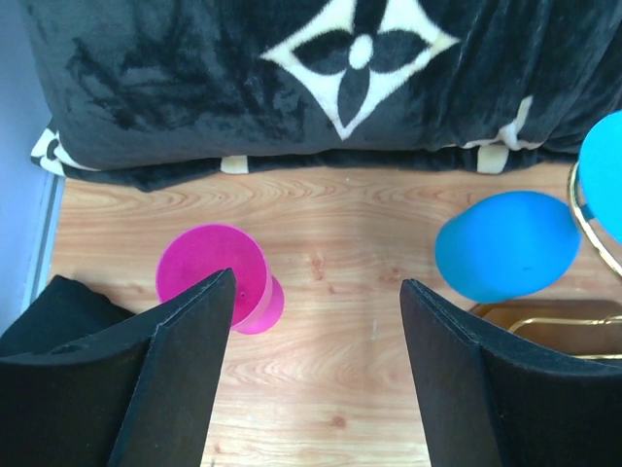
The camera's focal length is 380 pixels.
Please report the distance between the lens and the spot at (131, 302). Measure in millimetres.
441
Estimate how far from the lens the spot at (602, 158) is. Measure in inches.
6.7
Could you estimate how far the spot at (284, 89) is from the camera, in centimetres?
31.7
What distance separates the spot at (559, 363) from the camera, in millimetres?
71
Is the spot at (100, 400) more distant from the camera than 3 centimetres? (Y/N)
Y
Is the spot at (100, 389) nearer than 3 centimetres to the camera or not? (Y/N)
N
